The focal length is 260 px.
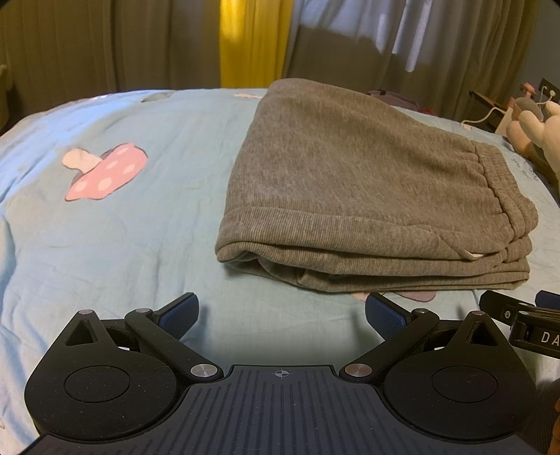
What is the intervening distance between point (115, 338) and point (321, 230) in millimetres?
122

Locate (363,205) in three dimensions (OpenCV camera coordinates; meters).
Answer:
(0.059, -0.019, 0.180)

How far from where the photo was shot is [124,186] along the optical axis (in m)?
0.230

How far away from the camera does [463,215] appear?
0.206m

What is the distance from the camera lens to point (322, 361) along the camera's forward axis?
15.7 cm

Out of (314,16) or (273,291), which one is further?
(314,16)

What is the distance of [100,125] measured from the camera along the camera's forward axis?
311mm

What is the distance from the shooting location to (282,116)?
9.22 inches

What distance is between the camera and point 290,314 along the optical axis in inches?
6.97

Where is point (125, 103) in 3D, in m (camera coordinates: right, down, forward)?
(-0.297, -0.246, 0.387)

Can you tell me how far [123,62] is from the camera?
0.776 m

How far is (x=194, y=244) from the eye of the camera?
0.200m

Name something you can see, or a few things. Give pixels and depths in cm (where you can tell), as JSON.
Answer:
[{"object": "grey pants", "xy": [361, 196], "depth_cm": 19.3}, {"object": "white cable", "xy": [482, 120]}, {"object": "light blue bed sheet", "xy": [133, 238], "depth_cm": 19.4}]

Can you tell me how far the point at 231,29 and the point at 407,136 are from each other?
3.252ft

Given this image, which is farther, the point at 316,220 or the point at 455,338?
the point at 316,220

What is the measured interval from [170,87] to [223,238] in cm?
109.2

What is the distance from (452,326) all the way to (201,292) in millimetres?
158

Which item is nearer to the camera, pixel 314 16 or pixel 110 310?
pixel 110 310
